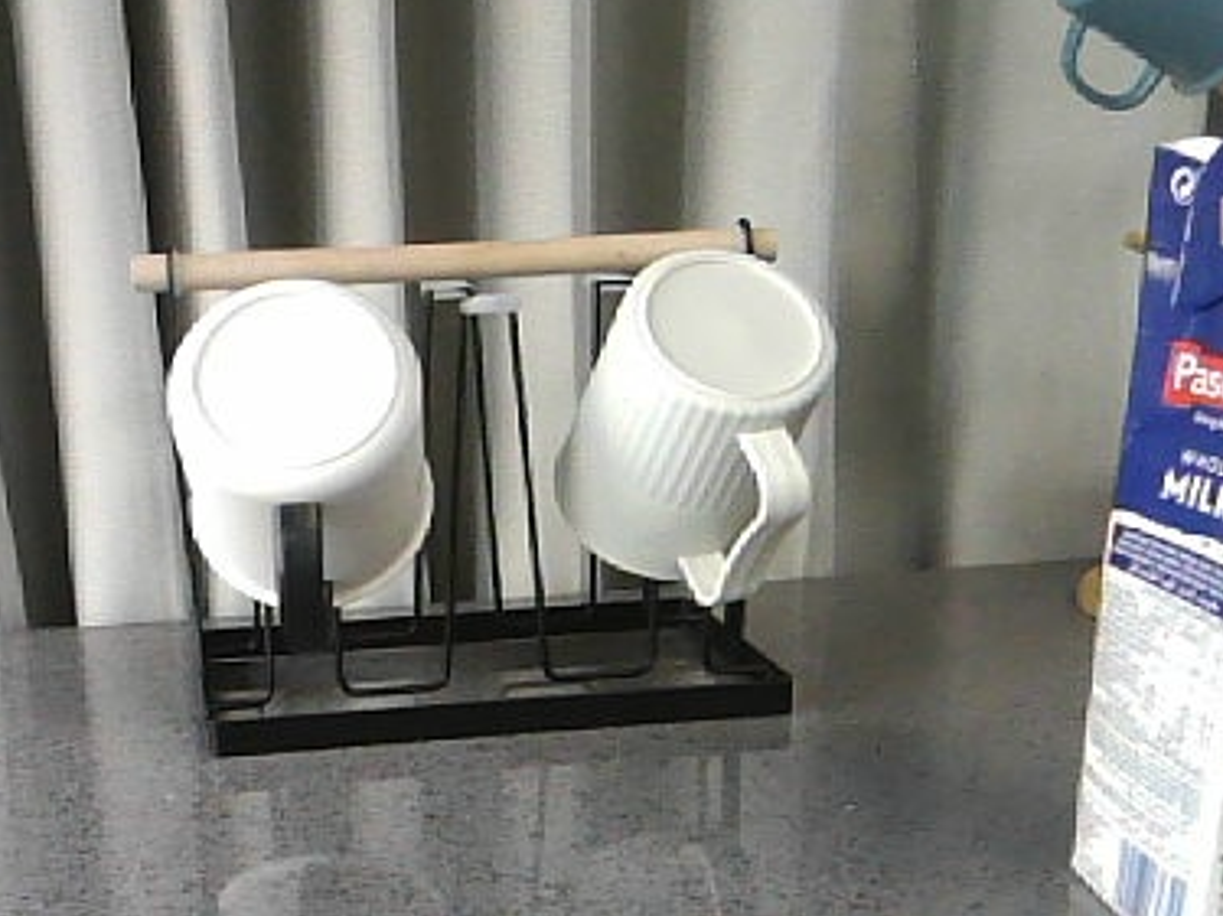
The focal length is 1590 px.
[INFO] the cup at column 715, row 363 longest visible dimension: 11.8 cm
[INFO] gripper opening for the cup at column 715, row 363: 8.2 cm
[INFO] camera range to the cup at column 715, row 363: 53.7 cm
